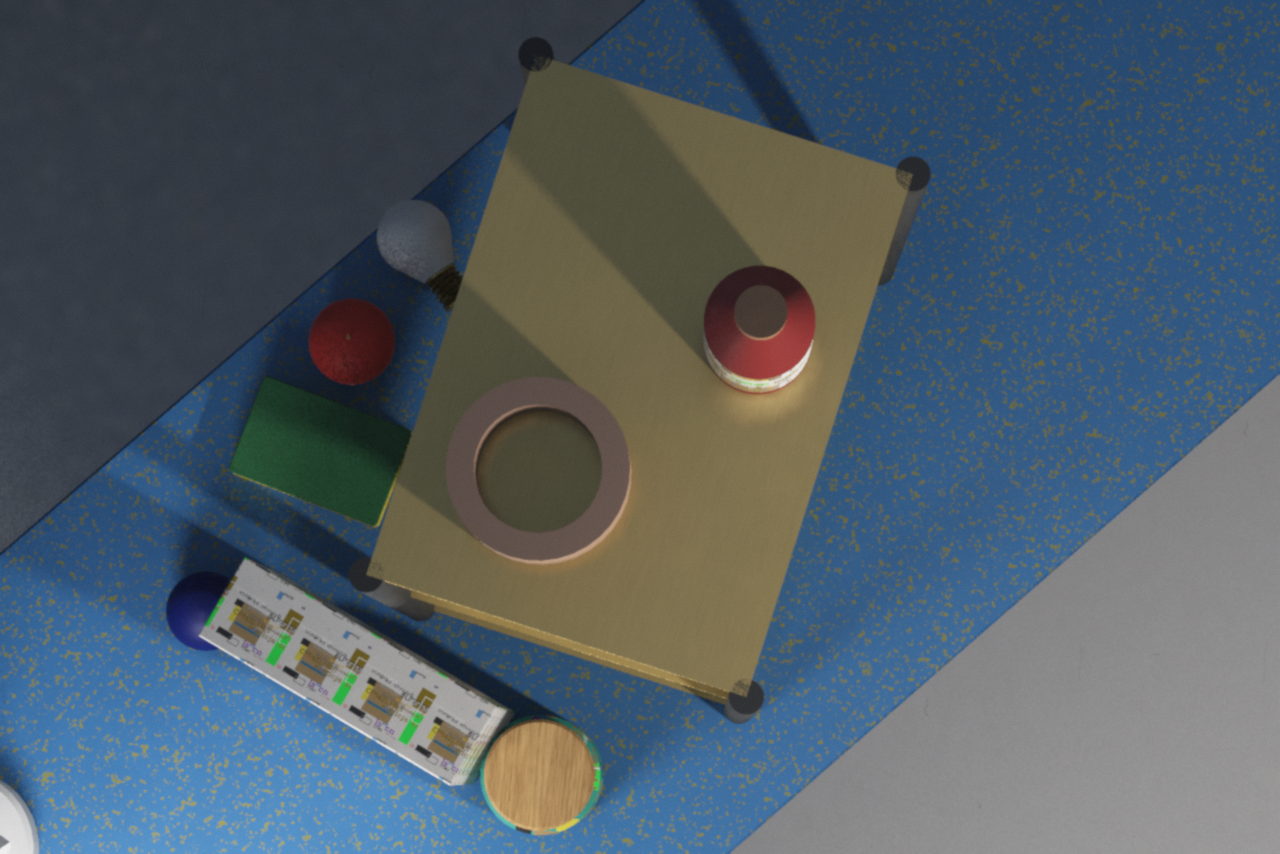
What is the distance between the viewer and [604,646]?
2.70m

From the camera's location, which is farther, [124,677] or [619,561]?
[124,677]

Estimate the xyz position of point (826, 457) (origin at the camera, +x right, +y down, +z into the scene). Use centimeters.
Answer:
(13.4, 2.2, 323.4)

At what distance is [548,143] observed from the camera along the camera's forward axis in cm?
272.2

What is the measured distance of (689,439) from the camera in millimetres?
2707

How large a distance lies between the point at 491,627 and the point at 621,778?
14.3 centimetres

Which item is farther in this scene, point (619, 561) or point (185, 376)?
point (185, 376)

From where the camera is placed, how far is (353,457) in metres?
3.21

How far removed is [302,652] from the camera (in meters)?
2.94

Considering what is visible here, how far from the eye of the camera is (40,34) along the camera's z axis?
406.1 cm

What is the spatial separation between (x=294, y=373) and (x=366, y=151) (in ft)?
2.73

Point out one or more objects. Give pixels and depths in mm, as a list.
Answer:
- bulb [421, 247]: 3199 mm

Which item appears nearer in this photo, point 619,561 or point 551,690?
point 619,561

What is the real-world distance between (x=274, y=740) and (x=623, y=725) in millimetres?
250

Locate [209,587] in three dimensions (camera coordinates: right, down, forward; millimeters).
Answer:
(-304, 113, 3181)

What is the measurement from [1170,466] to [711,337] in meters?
0.73

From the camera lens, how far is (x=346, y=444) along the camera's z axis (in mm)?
3213

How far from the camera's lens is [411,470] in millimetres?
2708
